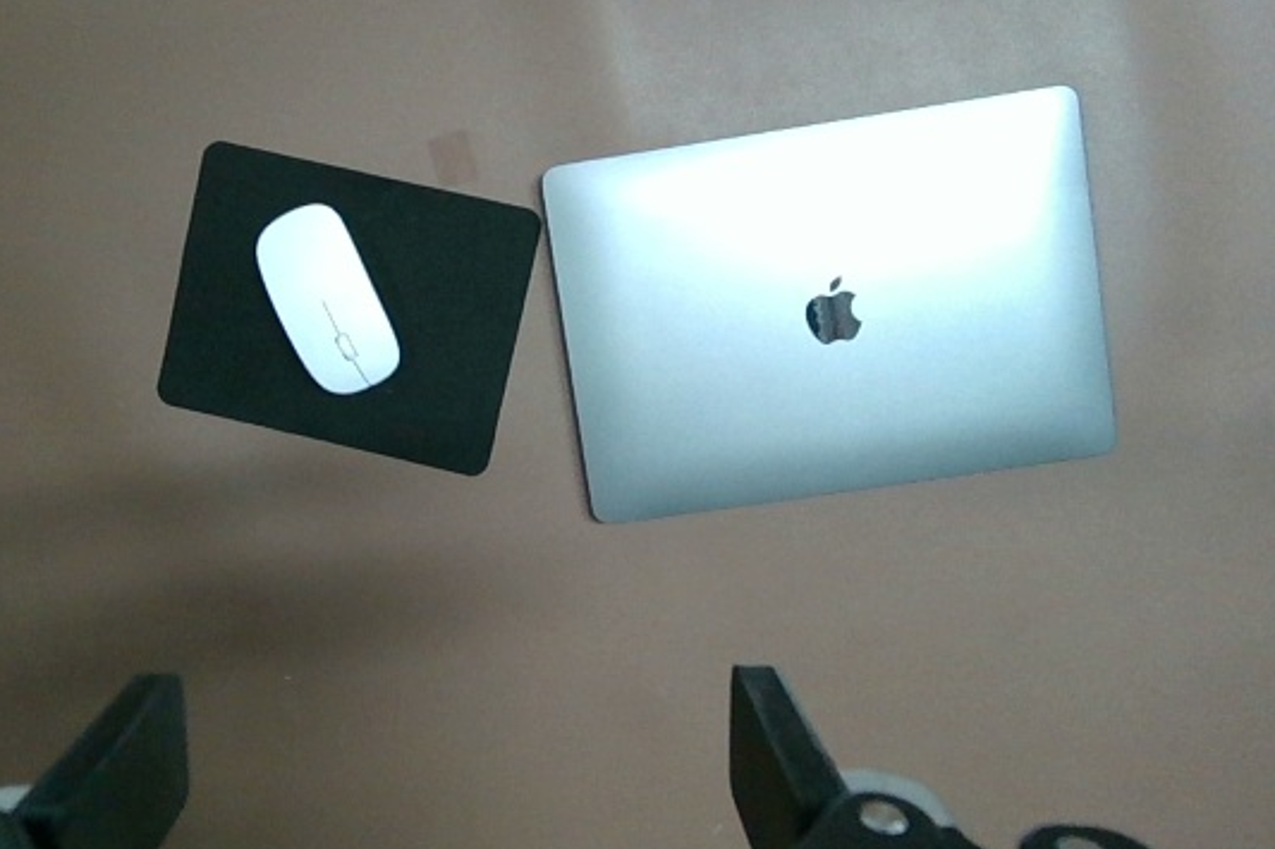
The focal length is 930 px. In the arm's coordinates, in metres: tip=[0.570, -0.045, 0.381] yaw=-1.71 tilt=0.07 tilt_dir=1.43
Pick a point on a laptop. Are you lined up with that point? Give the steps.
Laptop: pixel (852, 304)
Spot straight below the gripper: (552, 388)
Offset right in the picture ~ 0.172 m
Offset up in the picture ~ 0.047 m
Picture right, in the arm's axes = (cos(yaw), sin(yaw)) = (cos(-1.71), sin(-1.71)) = (-0.139, -0.990)
Picture up, in the arm's axes = (-sin(yaw), cos(yaw)) = (0.990, -0.139)
Move = offset right * picture right + offset up * picture up = 0.172 * (-0.139, -0.990) + 0.047 * (0.990, -0.139) = (0.023, -0.177) m
Target = tip + move = (0.570, -0.045) + (0.023, -0.177) = (0.593, -0.222) m
Length of the move = sqrt(0.023**2 + (-0.177)**2) = 0.178 m
Lined up (within 0.02 m)? 0.178 >= 0.02, so no
